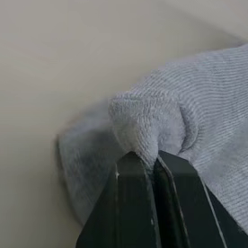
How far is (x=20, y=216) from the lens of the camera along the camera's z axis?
0.108 meters

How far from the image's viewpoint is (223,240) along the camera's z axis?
0.205 feet

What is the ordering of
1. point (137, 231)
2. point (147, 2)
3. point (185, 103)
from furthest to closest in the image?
point (147, 2)
point (185, 103)
point (137, 231)

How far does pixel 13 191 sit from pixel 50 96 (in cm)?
4.1

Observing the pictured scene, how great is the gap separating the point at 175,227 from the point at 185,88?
61 millimetres

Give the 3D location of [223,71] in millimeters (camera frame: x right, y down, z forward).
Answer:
(40, -21, 144)

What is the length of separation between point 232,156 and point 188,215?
0.222 feet

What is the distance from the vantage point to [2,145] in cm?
11.6

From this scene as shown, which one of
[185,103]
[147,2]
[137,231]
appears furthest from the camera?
[147,2]

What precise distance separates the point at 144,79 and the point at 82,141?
30 millimetres

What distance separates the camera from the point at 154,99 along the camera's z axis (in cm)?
10.2

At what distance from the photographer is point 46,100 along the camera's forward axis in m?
0.133

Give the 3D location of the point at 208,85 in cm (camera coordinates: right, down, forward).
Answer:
(3.0, -1.4, 12.9)

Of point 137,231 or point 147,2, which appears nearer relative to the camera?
point 137,231

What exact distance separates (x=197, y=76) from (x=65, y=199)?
0.207 ft

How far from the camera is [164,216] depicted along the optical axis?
0.071 metres

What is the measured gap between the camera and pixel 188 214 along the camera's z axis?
0.066 meters

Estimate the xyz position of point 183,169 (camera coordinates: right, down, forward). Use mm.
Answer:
(13, 10, 78)

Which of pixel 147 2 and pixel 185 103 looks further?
pixel 147 2

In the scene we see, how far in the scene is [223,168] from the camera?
12.3 centimetres

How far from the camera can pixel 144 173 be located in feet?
0.248
